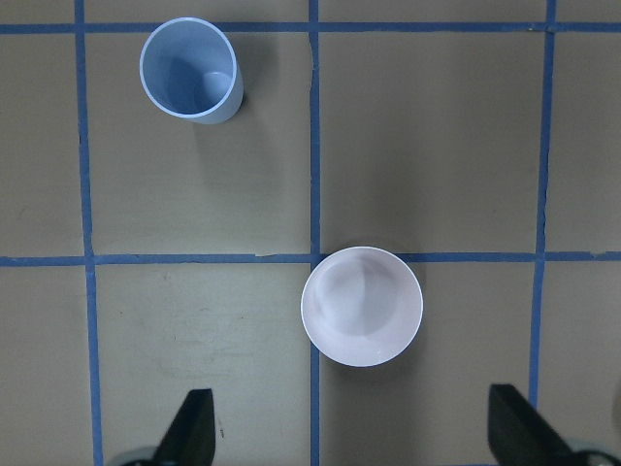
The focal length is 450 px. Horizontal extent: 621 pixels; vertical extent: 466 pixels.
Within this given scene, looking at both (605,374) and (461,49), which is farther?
(605,374)

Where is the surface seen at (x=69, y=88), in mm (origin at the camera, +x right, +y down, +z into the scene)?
(-252, -151, 465)

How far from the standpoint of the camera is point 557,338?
1.609ft

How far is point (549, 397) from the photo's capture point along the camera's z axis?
1.628 ft

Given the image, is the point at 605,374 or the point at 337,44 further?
the point at 605,374

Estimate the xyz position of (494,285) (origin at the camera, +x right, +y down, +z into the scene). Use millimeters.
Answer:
(195, 55, 485)

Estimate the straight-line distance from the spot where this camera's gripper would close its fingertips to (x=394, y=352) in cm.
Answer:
30.1

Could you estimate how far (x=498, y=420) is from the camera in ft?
0.452

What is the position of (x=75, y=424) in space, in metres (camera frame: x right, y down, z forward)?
(-0.263, 0.210, 0.496)

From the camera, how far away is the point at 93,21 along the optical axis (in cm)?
46.0

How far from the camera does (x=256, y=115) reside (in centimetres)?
46.9

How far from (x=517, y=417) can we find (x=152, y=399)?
1.496 feet

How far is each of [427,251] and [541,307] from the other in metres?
0.139

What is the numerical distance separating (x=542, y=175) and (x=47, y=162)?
52.2cm

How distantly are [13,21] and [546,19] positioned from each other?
0.548m

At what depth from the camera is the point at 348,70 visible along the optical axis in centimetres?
46.5

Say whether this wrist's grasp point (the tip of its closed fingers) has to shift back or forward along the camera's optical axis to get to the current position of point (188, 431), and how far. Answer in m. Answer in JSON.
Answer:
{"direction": "back", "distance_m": 0.042}

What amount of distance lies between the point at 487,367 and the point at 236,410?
280 mm

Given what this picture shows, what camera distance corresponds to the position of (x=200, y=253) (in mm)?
480

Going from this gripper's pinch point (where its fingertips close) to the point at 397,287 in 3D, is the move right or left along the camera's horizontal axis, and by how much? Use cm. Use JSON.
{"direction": "right", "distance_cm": 7.5}

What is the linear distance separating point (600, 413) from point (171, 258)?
19.75 inches

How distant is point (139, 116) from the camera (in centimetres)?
46.9

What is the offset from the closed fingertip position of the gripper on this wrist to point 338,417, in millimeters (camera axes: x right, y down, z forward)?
(15, 145, 337)

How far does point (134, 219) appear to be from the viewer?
47.7cm

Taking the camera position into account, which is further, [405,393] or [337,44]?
[405,393]
